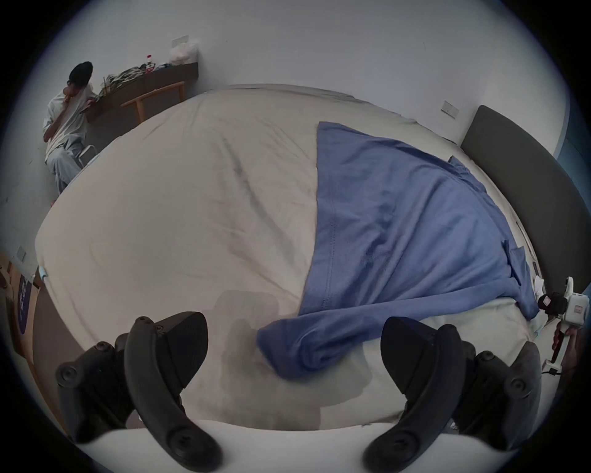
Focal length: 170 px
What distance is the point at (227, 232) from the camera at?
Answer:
0.176 metres, roughly.
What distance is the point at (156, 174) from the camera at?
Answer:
0.225 metres, roughly.
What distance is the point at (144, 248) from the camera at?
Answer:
0.150 metres, roughly.
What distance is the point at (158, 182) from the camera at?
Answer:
0.213 metres, roughly.
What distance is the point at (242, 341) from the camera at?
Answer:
0.121 metres, roughly.
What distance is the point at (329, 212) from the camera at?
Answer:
0.207 metres, roughly.
